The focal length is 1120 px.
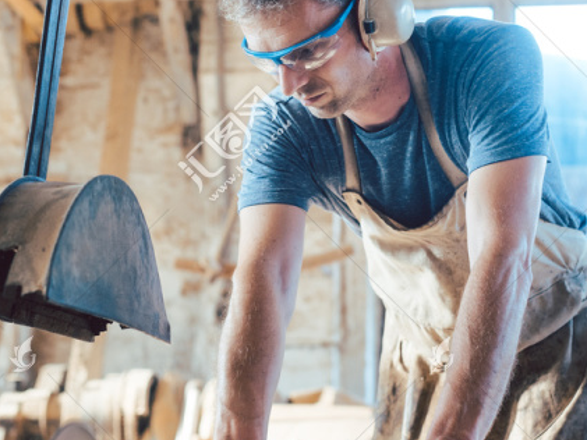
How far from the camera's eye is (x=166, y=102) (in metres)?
7.00

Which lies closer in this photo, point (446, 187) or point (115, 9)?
point (446, 187)

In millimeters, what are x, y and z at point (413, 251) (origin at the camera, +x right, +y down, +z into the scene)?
(234, 60, 2224)

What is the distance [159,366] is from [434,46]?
16.6 ft

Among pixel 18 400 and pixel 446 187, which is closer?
pixel 446 187

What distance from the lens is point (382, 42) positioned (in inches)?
78.2

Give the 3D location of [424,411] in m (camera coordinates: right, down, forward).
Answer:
(0.26, 0.38, 2.27)

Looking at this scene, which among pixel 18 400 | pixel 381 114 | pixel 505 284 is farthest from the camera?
pixel 18 400

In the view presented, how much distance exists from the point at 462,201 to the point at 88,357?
4535 mm

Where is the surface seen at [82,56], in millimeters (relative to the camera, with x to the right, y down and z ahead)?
(-1333, -1036, 7014)

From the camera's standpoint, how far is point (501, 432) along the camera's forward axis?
213 centimetres

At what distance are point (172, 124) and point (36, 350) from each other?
5.24 feet

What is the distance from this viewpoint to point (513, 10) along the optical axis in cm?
700

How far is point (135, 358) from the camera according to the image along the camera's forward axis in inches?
267

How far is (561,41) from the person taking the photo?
22.9ft

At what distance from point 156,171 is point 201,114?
0.45 meters

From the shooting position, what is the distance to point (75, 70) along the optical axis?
7022 mm

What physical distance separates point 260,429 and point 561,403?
0.55 meters

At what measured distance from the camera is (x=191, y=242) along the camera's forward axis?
6932mm

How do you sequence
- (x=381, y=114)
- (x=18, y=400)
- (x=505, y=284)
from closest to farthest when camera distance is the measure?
1. (x=505, y=284)
2. (x=381, y=114)
3. (x=18, y=400)

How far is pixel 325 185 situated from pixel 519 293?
1.84ft

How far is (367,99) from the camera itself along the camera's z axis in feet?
6.82

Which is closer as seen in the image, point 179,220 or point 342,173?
point 342,173
